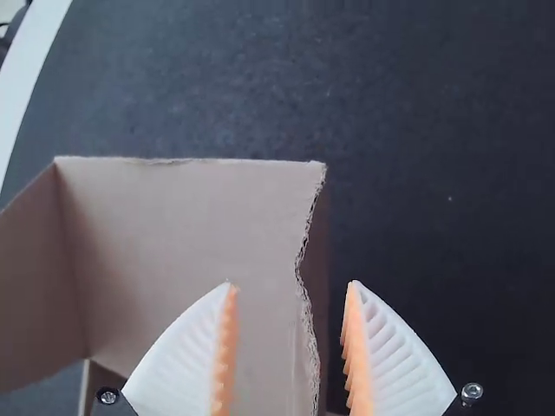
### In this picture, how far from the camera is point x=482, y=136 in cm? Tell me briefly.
The camera is separated from point x=482, y=136 by 27.5 centimeters.

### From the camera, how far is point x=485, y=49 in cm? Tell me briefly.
The camera is separated from point x=485, y=49 by 28.7 centimeters.

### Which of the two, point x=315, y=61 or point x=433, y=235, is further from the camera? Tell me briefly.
Of point x=315, y=61 and point x=433, y=235, the more distant from the viewpoint is point x=315, y=61.

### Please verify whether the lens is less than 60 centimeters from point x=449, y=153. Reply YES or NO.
YES

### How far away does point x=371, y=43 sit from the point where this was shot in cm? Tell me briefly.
Relative to the camera, point x=371, y=43 sits at a depth of 33.3 centimeters.

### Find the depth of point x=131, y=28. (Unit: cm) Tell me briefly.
The camera sees point x=131, y=28 at a depth of 50.2 centimeters.

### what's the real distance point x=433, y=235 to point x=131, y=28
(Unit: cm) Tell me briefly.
Going straight from point x=433, y=235 to point x=131, y=28 covers 42.6 centimeters.

